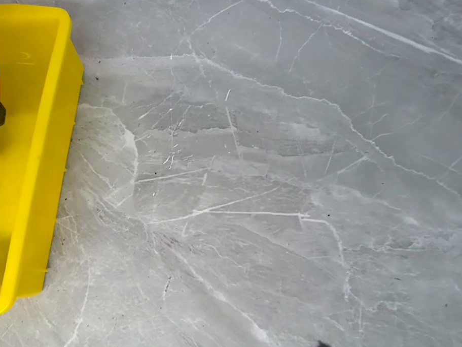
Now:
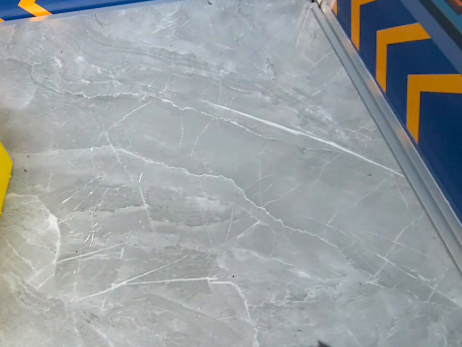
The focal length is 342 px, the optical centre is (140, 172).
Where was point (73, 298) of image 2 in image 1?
[153, 221]
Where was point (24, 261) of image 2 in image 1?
[101, 178]
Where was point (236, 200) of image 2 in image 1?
[340, 130]
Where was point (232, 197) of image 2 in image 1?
[335, 126]
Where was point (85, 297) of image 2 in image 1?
[166, 221]
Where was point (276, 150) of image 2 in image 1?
[397, 71]
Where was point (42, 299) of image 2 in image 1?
[121, 218]
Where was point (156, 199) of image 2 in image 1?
[245, 122]
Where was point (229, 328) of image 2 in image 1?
[319, 268]
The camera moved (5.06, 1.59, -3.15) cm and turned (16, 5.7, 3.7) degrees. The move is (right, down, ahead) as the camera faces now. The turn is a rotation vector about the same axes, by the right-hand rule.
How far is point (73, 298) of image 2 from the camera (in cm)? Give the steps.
Match in image 1: (153, 221)
Lens distortion: small, but non-square pixels can throw off triangulation
Depth ≈ 32.4 cm
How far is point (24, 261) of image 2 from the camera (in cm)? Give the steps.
Match in image 1: (101, 178)
Lens distortion: small, but non-square pixels can throw off triangulation
Depth ≈ 34.6 cm
